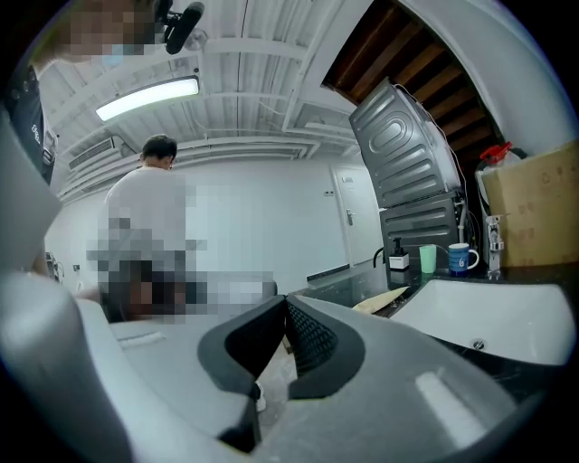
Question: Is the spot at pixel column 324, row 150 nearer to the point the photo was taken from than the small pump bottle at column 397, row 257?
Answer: No.

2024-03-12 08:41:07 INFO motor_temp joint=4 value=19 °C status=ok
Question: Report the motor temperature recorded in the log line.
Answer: The recorded motor temperature is 19 °C.

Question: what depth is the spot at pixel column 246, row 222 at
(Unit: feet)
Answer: 6.6ft.

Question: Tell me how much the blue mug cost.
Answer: The photo can't show what the mug cost, so I can't tell.

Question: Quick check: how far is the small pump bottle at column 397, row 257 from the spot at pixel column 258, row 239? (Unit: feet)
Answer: 5.9ft.

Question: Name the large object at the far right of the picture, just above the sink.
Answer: It is a brown cardboard box.

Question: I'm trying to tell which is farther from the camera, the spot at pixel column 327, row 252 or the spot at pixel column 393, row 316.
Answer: The spot at pixel column 327, row 252.

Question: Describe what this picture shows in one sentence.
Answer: A wide-angle view past a gripper's dark jaws shows a white room with a sink set in a dark counter, a few items along its back, a cardboard box, and a person in a white top standing on the left.

